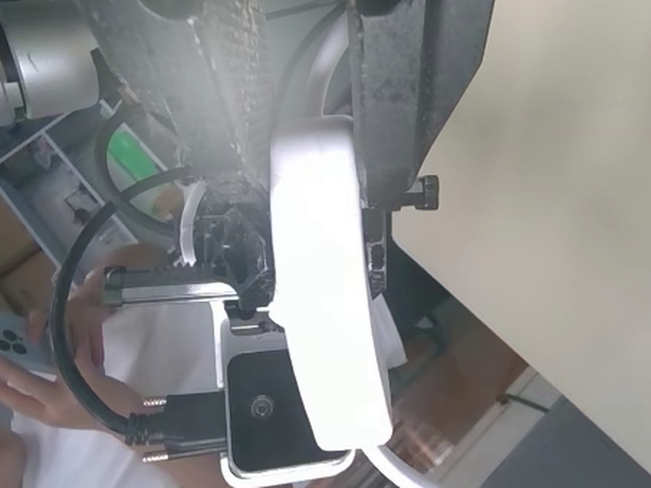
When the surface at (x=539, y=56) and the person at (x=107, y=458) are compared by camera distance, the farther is the person at (x=107, y=458).
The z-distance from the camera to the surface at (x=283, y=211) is 9 cm.
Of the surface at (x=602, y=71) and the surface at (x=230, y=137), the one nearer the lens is the surface at (x=230, y=137).
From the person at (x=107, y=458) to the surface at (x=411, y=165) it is 88 cm.
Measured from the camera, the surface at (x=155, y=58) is 7 cm away.
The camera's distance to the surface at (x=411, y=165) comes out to 8 cm.
